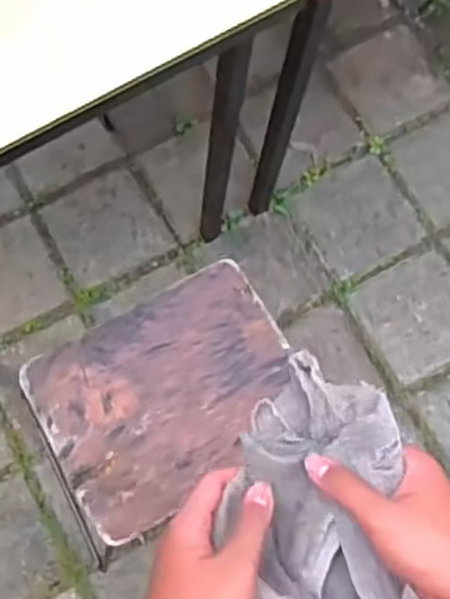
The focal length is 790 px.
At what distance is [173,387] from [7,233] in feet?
2.31

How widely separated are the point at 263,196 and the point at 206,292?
0.56 meters

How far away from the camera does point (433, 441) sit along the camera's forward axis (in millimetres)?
1440

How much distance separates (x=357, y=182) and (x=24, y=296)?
680 millimetres

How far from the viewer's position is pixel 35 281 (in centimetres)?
148.6

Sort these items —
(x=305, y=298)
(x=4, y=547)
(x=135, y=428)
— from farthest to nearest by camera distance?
(x=305, y=298) → (x=4, y=547) → (x=135, y=428)

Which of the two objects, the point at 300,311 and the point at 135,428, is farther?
the point at 300,311

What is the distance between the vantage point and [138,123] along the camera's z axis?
154.2cm

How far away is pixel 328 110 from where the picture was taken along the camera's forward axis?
1608 mm

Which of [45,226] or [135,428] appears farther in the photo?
[45,226]

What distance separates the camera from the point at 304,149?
1548 mm

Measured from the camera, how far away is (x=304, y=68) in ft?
3.35

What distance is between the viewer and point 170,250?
1.51 m

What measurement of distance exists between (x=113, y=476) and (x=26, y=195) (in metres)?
0.78

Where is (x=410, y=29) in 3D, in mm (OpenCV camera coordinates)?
(372, -546, 1624)

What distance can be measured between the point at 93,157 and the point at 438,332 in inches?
29.02

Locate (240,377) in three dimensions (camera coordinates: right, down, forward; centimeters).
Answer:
(1.7, 9.3, 94.4)

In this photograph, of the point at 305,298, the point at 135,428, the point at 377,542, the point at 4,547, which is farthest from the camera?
the point at 305,298

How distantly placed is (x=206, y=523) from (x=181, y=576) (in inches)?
1.68

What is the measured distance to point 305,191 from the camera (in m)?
1.53

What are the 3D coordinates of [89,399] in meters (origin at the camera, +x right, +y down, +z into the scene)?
(-0.161, 0.119, 0.924)

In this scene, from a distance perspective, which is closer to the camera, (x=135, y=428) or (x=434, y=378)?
(x=135, y=428)

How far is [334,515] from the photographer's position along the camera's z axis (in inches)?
20.33
